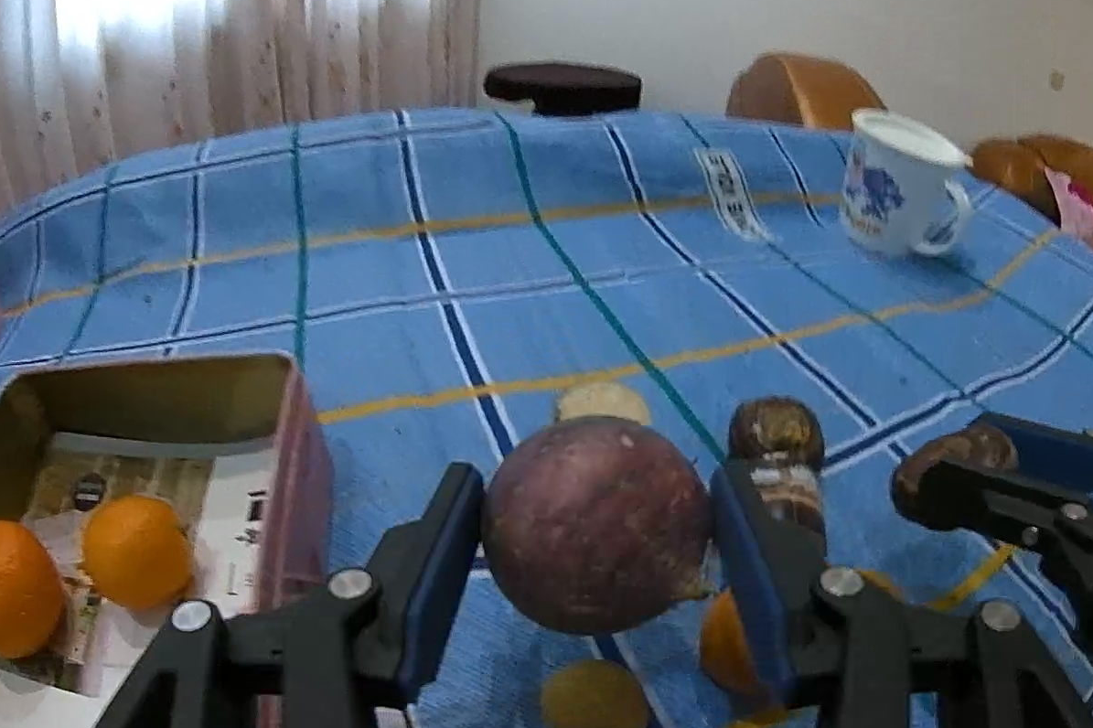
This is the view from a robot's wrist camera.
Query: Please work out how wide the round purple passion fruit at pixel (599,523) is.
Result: 1.8 in
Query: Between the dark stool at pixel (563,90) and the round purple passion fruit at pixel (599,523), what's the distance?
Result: 79.0 in
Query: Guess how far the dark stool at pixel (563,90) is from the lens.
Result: 74.0 in
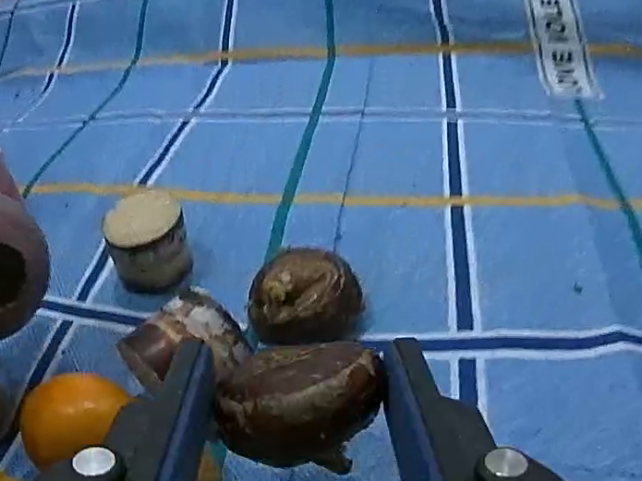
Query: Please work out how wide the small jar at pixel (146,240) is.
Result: 1.2 in
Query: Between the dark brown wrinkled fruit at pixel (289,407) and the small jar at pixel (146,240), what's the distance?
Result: 4.8 in
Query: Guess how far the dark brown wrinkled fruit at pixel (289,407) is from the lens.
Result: 4.0 in
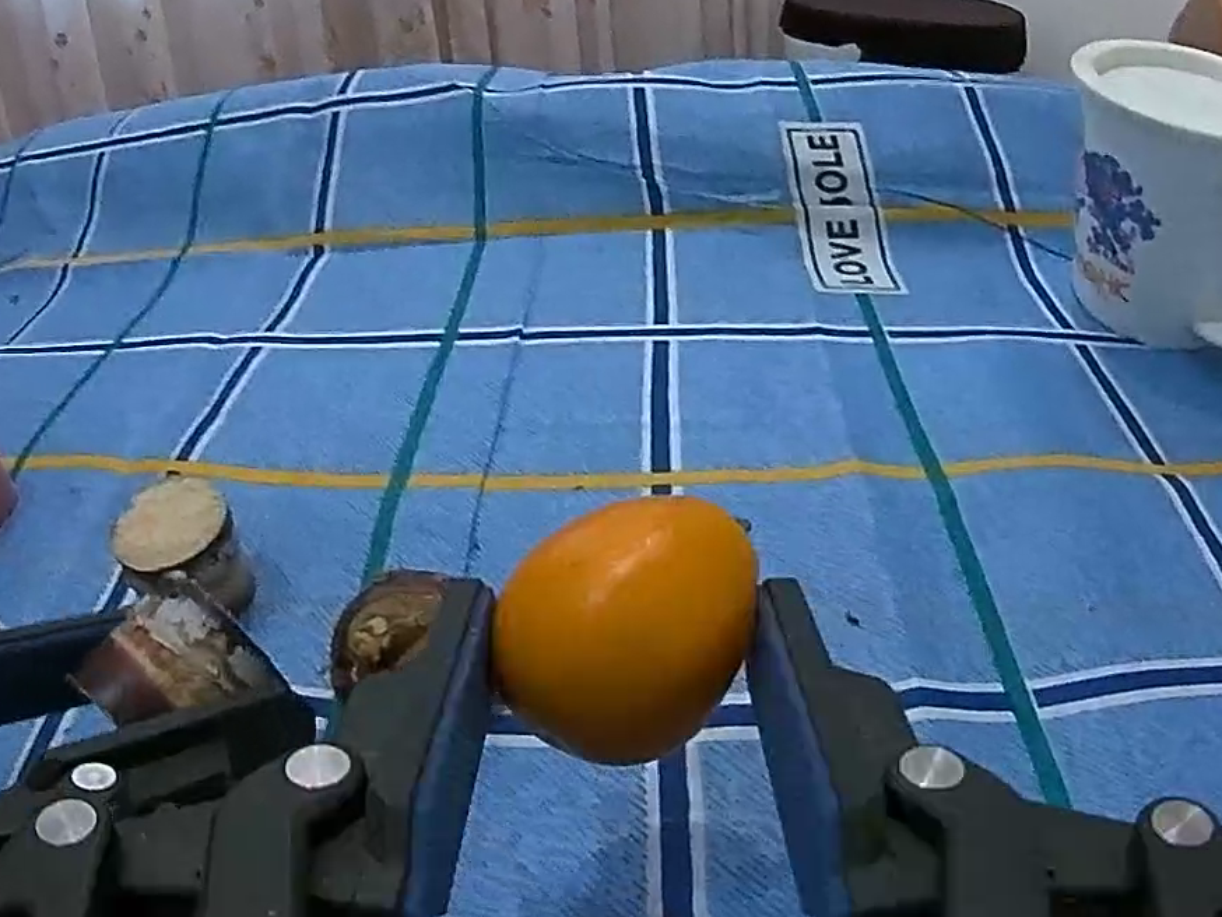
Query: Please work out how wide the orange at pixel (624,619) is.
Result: 1.2 in
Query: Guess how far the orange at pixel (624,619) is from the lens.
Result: 4.1 in
